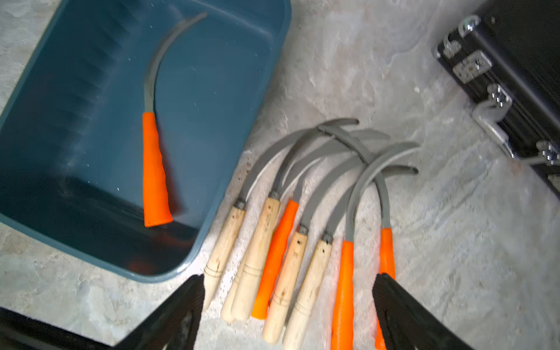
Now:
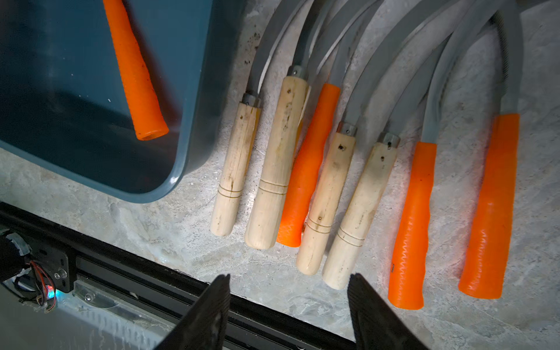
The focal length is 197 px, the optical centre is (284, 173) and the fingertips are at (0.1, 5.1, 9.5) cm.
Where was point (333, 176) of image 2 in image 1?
[293, 262]
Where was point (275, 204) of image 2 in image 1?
[254, 284]
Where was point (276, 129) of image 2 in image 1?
[260, 230]
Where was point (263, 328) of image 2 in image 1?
out of view
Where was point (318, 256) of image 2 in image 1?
[279, 326]
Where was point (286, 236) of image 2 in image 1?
[256, 310]
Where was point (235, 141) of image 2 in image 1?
[226, 232]
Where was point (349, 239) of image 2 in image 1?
[303, 310]
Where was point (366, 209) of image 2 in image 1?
[314, 286]
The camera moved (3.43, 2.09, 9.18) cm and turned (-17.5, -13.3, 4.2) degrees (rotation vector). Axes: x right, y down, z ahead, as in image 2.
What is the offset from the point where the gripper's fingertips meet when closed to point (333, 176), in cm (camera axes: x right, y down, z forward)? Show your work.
In image 1: (293, 262)
Lens distortion: small, but non-square pixels can throw off triangulation
Depth by eye ≈ 16.7 cm
Right of the camera = (x − centre x) × depth / focal length = (333 − 284) × 16.7 / 197 = 4.2 cm
Down from the camera = (y − centre y) × depth / focal length = (176 − 173) × 16.7 / 197 = 0.3 cm
From the fingertips = (right, down, depth) − fingertips = (4.2, 0.3, 16.7) − (0.1, 5.1, 9.5) = (4.1, -4.8, 7.2) cm
Between the fingers? no
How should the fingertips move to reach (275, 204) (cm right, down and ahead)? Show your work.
In image 1: (254, 284)
Lens distortion: small
Corrected for the turn = (254, 284) rotated by (17.5, 13.3, -4.2) degrees = (306, 214)
Parallax in x = 306 − 275 = 31 px
Pixels from centre = 306 − 284 = 22 px
Depth = (focal length × move right − pixels from centre × move ahead) / parallax = (197 × 3.43 − 22 × 9.18) / 31 = (675.71 − 201.96) / 31 = 473.75 / 31 = 15.3 cm
Right of the camera = (x − centre x) × depth / focal length = (275 − 284) × 15.3 / 197 = -0.7 cm
Down from the camera = (y − centre y) × depth / focal length = (204 − 173) × 15.3 / 197 = 2.4 cm
From the fingertips = (right, down, depth) − fingertips = (-0.7, 2.4, 15.3) − (0.1, 5.1, 9.5) = (-0.8, -2.7, 5.8) cm
Between the fingers? no
